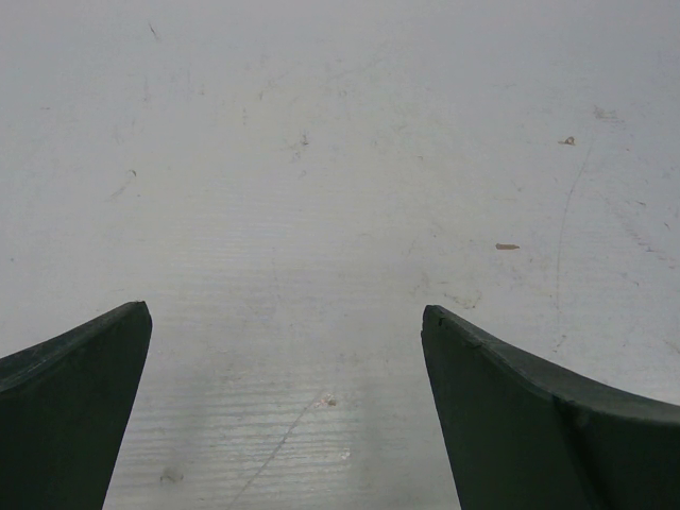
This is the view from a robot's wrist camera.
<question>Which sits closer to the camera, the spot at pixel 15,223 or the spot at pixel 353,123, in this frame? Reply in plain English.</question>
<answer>Of the spot at pixel 15,223 and the spot at pixel 353,123, the camera is closer to the spot at pixel 15,223.</answer>
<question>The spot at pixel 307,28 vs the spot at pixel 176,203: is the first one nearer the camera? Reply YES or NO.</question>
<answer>NO</answer>
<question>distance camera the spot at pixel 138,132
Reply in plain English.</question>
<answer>The image puts the spot at pixel 138,132 at a depth of 10.0 inches.</answer>
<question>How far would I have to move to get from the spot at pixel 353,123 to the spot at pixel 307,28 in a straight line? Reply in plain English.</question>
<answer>Between the spot at pixel 353,123 and the spot at pixel 307,28, the distance is 3.6 inches.</answer>
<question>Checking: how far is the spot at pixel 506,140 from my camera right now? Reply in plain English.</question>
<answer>Looking through the camera, the spot at pixel 506,140 is about 11.1 inches away.</answer>
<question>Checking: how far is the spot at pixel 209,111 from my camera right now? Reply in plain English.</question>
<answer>The spot at pixel 209,111 appears at a camera distance of 10.5 inches.</answer>
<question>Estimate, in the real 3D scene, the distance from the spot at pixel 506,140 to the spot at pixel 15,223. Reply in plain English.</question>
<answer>Measured in 3D, the distance from the spot at pixel 506,140 to the spot at pixel 15,223 is 10.8 inches.</answer>
